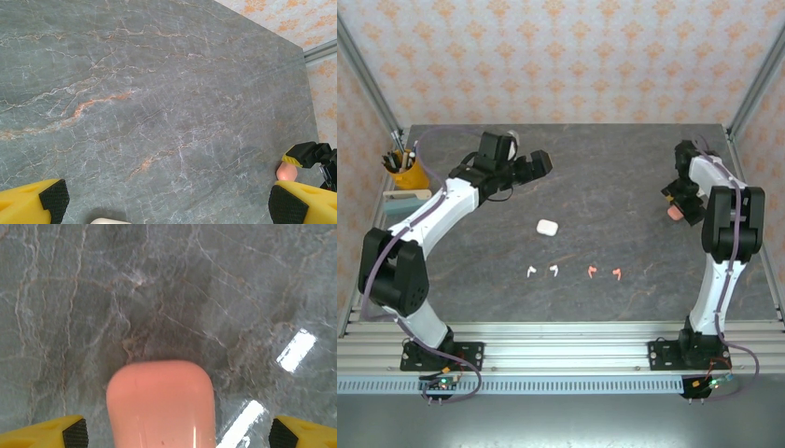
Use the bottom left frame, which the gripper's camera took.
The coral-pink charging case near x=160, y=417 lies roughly 0.01 metres from the fingertips.
